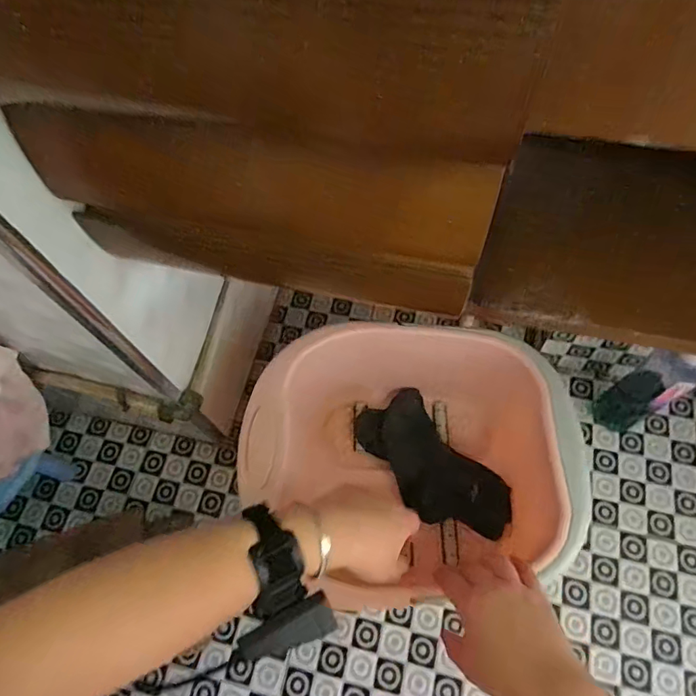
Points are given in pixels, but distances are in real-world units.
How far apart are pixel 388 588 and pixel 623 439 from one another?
1.551 ft

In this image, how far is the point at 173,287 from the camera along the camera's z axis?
0.539 m

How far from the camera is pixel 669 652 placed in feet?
2.029

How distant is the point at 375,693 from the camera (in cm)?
61.7

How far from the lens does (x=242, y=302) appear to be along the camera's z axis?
72.5 cm

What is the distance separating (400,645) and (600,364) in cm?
51.9

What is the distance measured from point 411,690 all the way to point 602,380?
1.758ft

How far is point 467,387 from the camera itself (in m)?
0.719

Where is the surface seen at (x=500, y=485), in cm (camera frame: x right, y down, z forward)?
(21.2, 19.1, 67.0)

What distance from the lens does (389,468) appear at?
2.347ft

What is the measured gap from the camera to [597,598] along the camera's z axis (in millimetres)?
649

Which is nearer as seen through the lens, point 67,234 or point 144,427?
point 67,234

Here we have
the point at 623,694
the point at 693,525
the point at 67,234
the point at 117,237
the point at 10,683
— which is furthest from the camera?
the point at 693,525

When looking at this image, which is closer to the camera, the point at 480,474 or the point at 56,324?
the point at 56,324

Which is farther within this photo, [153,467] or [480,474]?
[153,467]

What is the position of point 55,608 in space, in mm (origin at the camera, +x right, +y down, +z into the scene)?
(-172, 153, 283)

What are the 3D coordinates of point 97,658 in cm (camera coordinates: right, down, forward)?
(-14.8, 18.3, 28.5)

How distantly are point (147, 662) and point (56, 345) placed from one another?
362 millimetres

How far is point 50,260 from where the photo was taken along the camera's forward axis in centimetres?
36.8

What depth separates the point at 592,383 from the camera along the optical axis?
0.790 metres

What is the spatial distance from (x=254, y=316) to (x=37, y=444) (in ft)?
1.145

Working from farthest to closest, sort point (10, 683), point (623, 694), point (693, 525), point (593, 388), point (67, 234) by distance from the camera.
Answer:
point (593, 388) > point (693, 525) > point (623, 694) > point (67, 234) > point (10, 683)

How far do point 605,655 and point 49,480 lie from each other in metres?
0.847
